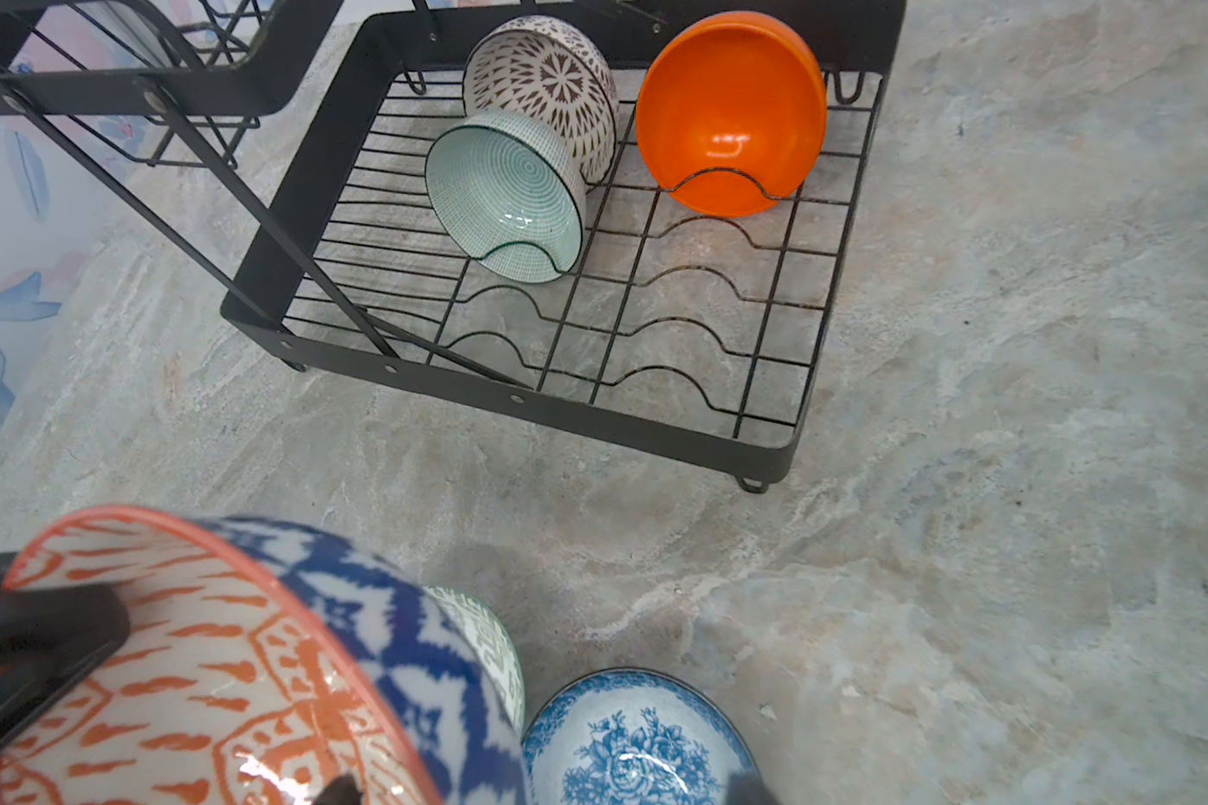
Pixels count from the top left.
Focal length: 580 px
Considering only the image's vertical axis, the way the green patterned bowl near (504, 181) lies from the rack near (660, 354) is up.
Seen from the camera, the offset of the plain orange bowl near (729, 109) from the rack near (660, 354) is 3.8 cm right, 13.8 cm up and 2.8 cm back.
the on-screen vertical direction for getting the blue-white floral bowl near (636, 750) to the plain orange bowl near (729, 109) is up
